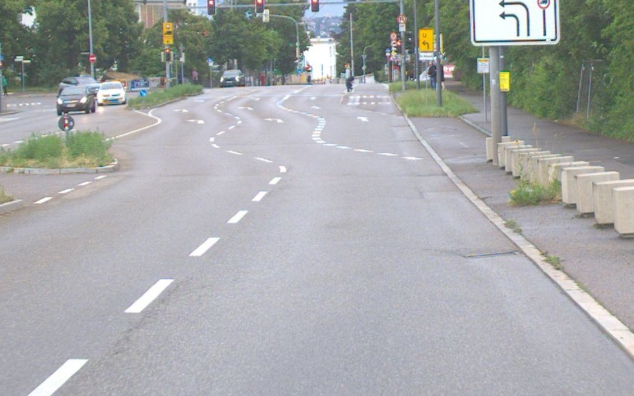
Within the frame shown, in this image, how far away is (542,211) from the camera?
93.0 feet

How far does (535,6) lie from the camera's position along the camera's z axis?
144 ft

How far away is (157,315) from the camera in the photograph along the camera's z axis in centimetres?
1604

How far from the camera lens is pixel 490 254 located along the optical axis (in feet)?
73.9

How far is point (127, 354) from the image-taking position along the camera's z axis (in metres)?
13.7

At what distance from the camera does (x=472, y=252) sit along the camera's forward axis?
75.2 ft

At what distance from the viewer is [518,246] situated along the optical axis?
22980 mm

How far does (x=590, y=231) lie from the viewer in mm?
23960

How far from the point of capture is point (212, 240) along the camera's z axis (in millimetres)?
23917
